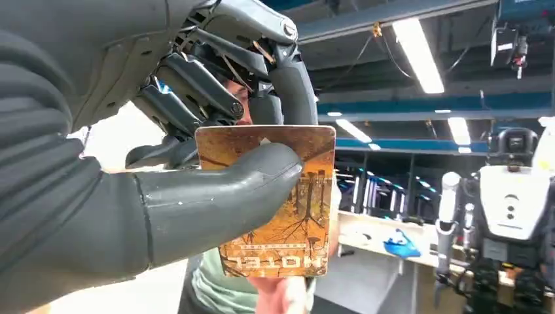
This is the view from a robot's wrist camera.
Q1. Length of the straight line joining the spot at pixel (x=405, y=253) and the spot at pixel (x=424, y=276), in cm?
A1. 20.5 cm

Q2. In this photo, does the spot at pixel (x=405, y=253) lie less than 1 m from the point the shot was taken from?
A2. no

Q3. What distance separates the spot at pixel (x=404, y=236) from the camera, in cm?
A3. 236.9 cm

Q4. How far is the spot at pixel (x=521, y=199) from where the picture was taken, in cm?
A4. 131.1 cm

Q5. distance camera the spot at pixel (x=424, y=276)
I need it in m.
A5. 2.185 m

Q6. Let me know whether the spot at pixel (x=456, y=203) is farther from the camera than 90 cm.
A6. yes

